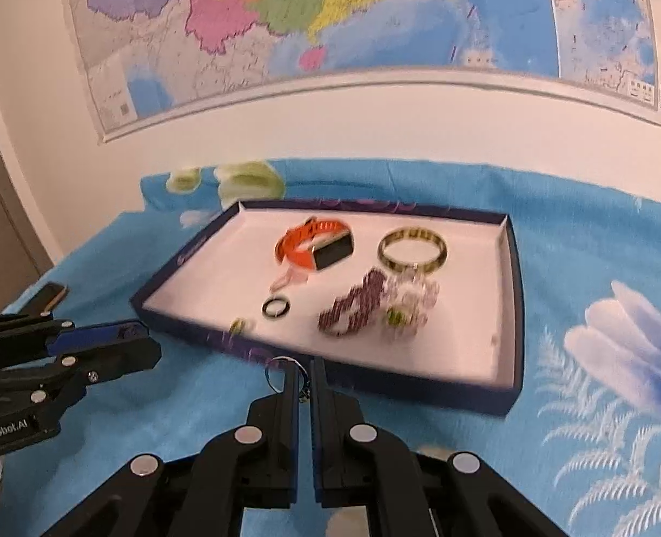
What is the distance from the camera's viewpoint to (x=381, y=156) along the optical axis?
15.18 inches

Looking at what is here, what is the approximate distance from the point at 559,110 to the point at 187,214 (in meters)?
0.500

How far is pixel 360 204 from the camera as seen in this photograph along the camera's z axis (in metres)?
0.327

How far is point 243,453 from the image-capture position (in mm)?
67

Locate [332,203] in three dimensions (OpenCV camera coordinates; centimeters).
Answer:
(0.3, -6.7, 33.8)

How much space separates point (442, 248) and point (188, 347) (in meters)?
0.230

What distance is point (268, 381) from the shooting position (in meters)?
0.205

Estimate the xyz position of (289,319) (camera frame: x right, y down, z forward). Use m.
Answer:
(-0.031, 0.039, 0.249)

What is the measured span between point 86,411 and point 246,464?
8.68 inches

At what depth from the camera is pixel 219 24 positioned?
33.7cm

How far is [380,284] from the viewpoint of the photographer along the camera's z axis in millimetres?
259

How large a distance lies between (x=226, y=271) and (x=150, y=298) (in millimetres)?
79

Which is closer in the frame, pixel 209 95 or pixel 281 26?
pixel 281 26

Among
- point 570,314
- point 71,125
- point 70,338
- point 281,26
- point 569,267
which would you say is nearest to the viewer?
point 70,338

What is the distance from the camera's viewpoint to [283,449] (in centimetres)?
7.3

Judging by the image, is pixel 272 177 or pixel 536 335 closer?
pixel 536 335

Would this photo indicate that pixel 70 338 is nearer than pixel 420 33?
Yes

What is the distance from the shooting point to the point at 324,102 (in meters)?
0.370

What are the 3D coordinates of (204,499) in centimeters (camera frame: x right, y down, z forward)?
(-2.4, 4.5, 5.0)

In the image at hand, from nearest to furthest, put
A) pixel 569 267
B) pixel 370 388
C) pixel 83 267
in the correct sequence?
pixel 370 388 < pixel 569 267 < pixel 83 267

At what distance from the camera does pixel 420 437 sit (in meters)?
0.160

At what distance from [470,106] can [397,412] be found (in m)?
0.312

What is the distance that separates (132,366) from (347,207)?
0.830ft
